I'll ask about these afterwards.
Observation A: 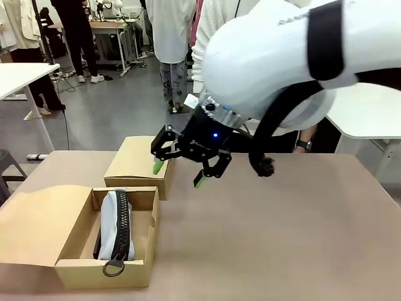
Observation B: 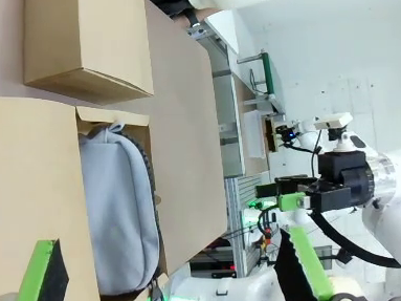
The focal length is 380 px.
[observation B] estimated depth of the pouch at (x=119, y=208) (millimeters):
441
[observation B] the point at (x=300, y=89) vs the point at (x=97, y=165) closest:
point at (x=97, y=165)
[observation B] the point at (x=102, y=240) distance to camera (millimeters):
444
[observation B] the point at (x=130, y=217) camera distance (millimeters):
446
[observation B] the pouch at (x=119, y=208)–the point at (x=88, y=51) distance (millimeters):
186
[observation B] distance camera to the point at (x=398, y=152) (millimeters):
602
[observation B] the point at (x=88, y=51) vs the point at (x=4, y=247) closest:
point at (x=4, y=247)
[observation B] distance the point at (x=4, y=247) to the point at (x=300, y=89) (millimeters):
3545
